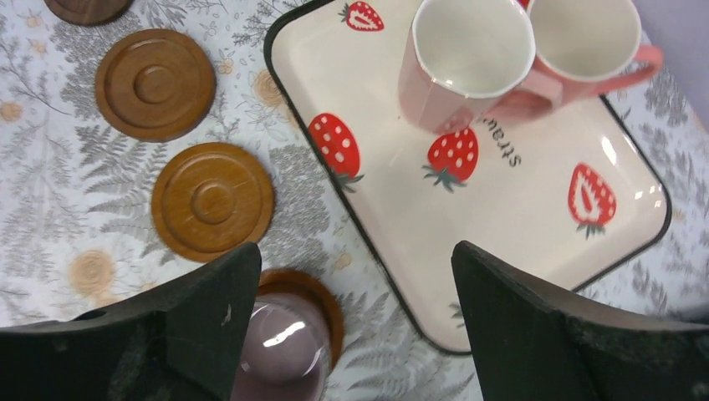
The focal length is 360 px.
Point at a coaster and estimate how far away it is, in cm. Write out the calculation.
Position in the image: (155, 79)
Opposite edges: (95, 85), (215, 85)
Apparent span = 215 − 95 = 120 px
Actual span ≈ 11.1 cm
Depth = focal length × actual span / apparent span = 360 × 11.1 / 120 = 33.3 cm
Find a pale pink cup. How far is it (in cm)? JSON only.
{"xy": [468, 53], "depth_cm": 28.8}
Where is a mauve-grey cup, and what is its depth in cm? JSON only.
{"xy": [284, 365], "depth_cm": 25.6}
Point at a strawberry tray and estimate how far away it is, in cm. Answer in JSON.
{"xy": [543, 188], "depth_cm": 34.0}
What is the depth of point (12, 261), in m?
0.321
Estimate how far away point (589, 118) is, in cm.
34.9
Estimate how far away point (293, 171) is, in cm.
33.9
